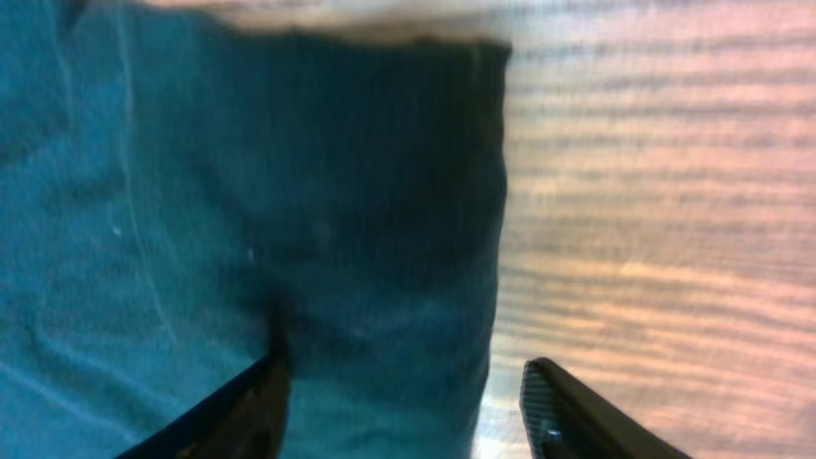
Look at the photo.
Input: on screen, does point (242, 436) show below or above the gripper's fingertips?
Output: below
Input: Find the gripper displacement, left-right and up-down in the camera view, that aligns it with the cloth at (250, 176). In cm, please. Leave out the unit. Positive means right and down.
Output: [-5.1, -3.0]
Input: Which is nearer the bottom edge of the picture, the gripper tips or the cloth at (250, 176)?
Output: the gripper tips
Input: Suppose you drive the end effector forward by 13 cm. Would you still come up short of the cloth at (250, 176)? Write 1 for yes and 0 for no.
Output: 0
